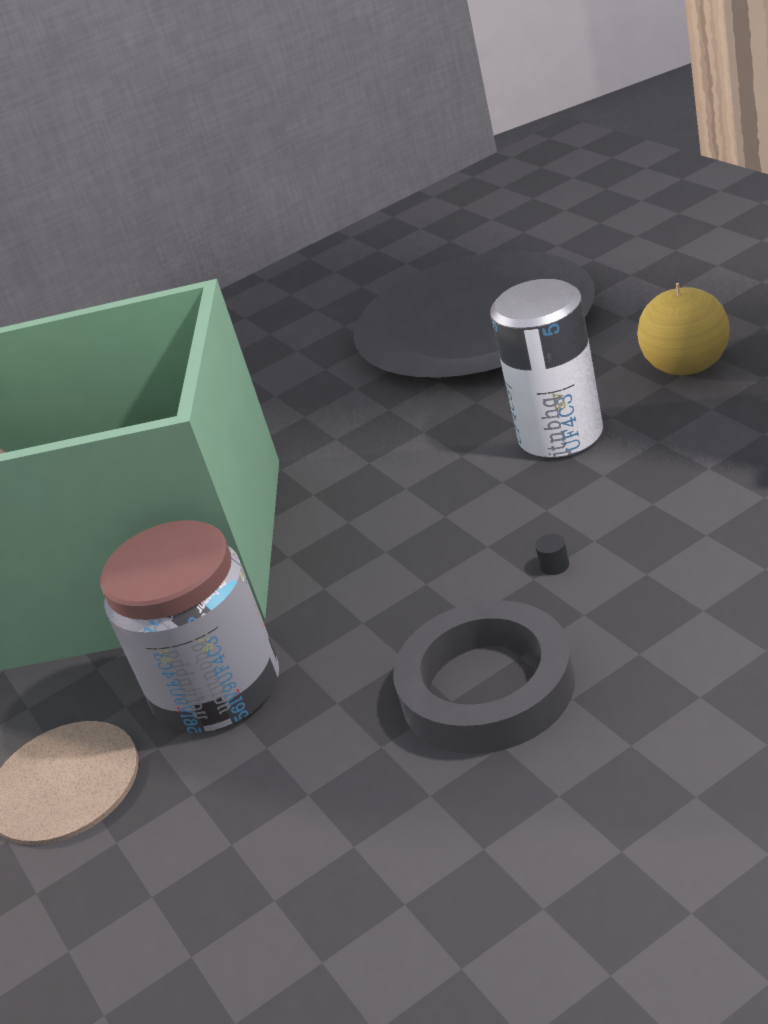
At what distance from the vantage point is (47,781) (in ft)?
2.868

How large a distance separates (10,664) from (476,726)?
0.373m

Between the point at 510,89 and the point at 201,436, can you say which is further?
the point at 510,89

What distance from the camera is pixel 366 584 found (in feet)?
3.166

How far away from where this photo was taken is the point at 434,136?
1690 millimetres

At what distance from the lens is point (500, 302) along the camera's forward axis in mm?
992

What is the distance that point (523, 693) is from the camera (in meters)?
0.808

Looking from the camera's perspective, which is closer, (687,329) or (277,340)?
(687,329)

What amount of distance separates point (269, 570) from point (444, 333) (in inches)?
12.83

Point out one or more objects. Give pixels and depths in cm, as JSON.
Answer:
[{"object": "cap", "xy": [552, 554], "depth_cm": 91.4}, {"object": "jar", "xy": [189, 626], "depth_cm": 82.5}]

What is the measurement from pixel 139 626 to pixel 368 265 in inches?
25.50

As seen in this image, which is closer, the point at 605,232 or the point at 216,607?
the point at 216,607

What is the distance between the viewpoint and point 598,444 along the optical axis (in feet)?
3.394

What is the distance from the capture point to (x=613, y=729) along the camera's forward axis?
0.801 m

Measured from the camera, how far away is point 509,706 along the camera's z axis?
802mm

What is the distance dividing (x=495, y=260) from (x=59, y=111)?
1.649ft

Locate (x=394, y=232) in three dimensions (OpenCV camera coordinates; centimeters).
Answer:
(1.1, -29.2, 142.5)

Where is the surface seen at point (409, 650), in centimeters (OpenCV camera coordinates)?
(1.6, 8.8, 86.2)
